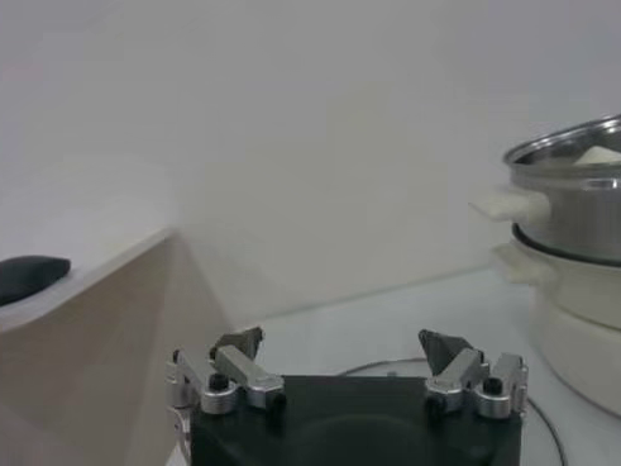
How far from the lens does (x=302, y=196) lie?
2.268 feet

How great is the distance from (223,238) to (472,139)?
1.448 ft

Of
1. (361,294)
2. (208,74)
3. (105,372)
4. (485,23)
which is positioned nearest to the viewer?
(485,23)

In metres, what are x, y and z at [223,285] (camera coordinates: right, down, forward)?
(-0.156, 0.095, 0.757)

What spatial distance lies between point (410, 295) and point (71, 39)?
671 mm

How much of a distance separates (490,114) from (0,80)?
786mm

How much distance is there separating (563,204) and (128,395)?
859 mm

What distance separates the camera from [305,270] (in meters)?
0.728

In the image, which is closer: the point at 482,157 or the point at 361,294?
the point at 482,157

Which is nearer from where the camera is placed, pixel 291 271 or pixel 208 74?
pixel 208 74

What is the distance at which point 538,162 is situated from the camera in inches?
17.21

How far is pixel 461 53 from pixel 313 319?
47.0 cm

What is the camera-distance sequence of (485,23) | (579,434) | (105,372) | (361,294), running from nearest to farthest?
(579,434), (485,23), (361,294), (105,372)

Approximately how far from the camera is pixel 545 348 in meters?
0.409

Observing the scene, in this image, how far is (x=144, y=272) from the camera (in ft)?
2.523

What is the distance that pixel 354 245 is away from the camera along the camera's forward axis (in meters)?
0.704

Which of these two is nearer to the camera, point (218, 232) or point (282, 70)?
point (282, 70)

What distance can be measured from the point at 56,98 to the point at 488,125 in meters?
0.695

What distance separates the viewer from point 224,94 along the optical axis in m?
0.660

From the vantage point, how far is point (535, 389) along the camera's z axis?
1.306 ft

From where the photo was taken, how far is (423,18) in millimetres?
595

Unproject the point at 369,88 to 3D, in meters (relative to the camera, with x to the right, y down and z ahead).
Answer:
(0.091, -0.220, 0.630)

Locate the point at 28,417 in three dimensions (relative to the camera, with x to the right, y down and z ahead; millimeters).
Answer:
(-604, 394, 908)
